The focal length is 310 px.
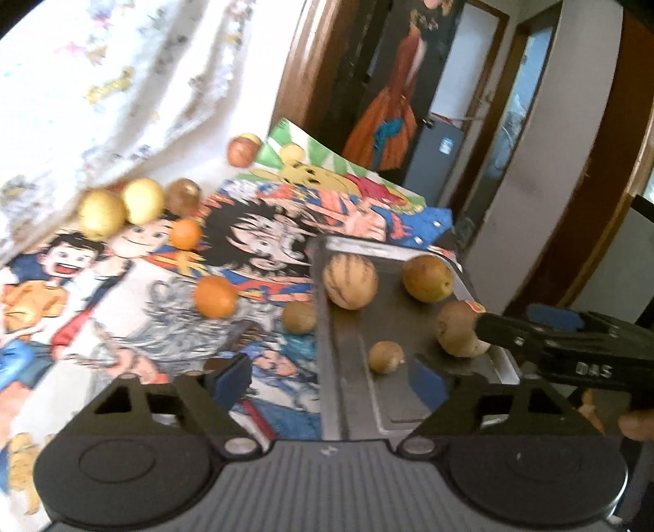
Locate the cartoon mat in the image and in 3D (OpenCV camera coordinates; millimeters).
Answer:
[123,287], at (-182, 3, 222)

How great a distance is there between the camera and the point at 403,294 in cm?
33.7

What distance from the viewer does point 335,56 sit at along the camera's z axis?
22.94 inches

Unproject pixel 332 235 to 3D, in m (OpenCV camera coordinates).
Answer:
(0.004, -0.061, 0.382)

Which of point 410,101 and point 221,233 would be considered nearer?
point 221,233

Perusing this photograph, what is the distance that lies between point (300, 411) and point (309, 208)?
32.3cm

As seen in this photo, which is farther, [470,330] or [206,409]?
[470,330]

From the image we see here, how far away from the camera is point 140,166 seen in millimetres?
346

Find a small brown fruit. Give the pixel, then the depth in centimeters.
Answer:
[384, 357], 23.2 centimeters

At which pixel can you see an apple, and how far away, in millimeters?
[241,152], 520 millimeters

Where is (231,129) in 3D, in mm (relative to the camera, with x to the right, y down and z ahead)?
(-212, -331, 565)

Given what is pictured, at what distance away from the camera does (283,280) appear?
0.31 meters

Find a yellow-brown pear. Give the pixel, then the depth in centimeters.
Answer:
(427, 278), 30.5 centimeters

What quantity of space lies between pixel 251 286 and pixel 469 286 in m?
0.27

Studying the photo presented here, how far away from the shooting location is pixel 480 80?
1.79 metres

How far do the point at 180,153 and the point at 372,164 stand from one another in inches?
33.81

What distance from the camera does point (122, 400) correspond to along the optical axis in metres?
0.07

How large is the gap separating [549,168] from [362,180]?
1019mm

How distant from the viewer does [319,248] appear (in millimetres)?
359

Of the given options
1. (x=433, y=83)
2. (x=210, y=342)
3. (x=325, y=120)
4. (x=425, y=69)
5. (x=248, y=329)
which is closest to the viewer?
(x=210, y=342)

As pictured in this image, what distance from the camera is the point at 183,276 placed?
25.8 centimetres

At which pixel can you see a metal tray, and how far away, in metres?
(352, 340), 0.262 metres

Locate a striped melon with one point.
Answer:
(350, 280)
